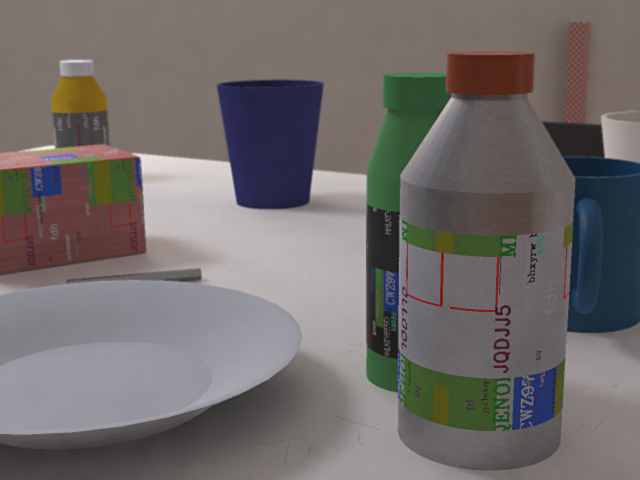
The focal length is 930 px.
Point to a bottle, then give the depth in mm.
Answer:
[79, 107], 858 mm

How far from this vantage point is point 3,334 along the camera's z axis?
1.422 feet

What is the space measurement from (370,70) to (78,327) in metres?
3.006

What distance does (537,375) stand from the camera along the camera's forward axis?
1.049 ft

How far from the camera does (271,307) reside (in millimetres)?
431

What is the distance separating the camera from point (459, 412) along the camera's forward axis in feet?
1.054

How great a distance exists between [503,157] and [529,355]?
0.068m

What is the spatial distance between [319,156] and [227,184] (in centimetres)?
254.3

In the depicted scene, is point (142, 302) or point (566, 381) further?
point (142, 302)

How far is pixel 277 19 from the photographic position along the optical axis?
3.243 m

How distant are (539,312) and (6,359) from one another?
24.3 cm

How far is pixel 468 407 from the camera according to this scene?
320 millimetres

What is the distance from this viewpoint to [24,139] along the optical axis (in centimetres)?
312.8

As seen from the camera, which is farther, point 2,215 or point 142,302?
point 2,215

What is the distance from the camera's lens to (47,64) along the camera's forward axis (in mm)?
3091

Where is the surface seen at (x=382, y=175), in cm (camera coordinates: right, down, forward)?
(2.5, -2.6, 37.4)

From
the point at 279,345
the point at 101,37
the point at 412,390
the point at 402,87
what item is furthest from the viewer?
the point at 101,37

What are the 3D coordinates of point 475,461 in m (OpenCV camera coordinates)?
(0.054, 0.077, 0.324)
